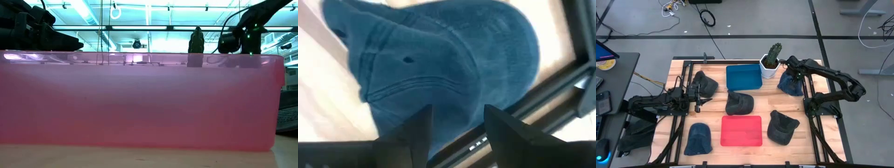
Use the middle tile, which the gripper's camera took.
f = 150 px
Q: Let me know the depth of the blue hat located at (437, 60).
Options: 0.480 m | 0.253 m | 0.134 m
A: 0.134 m
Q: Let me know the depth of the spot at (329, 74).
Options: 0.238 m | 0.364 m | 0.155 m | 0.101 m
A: 0.155 m
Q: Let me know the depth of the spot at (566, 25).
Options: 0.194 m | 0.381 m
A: 0.194 m
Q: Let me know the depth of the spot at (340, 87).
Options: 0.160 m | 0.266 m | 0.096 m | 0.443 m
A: 0.160 m
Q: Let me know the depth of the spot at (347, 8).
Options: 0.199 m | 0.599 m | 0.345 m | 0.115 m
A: 0.115 m
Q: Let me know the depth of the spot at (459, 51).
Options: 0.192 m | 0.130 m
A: 0.130 m
